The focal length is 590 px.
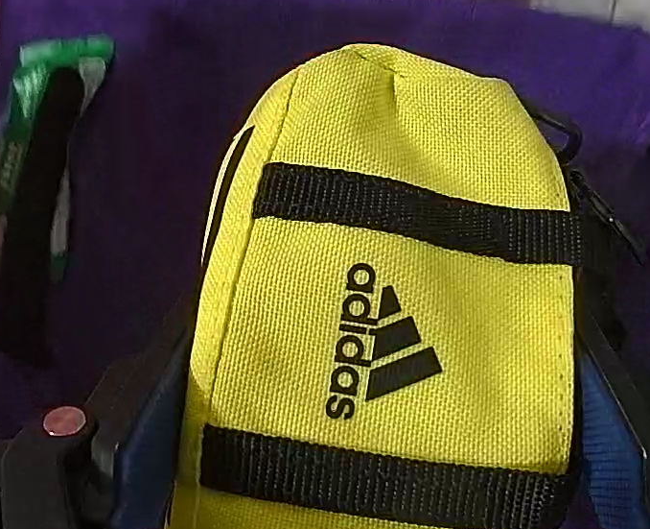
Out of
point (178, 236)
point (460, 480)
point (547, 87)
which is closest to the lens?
point (460, 480)

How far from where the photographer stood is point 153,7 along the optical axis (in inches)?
9.51

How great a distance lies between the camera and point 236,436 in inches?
3.51

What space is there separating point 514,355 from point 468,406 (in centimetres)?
1.2

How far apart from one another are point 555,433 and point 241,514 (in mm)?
51

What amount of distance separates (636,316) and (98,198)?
7.95 inches

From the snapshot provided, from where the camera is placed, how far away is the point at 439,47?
204 mm

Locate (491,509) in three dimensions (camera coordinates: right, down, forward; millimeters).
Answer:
(25, 39, 85)

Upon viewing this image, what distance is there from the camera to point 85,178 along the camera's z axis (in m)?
0.237

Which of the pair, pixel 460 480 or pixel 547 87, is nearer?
pixel 460 480

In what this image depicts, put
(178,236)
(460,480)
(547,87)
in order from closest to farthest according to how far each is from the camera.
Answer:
(460,480) → (547,87) → (178,236)

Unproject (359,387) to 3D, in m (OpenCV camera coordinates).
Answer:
(0.005, 0.019, 0.091)

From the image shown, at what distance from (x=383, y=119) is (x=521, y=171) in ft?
0.090

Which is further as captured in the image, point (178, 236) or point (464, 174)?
point (178, 236)

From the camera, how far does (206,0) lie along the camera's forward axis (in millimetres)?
230

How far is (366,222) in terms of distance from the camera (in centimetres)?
9.8

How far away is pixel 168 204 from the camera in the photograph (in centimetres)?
22.5

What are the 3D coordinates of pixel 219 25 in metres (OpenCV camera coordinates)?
(-0.047, -0.100, 0.235)

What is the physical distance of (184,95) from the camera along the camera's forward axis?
24.3cm

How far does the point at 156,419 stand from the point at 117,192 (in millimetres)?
167

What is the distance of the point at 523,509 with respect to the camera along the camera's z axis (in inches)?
3.32

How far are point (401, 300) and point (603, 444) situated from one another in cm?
4.0
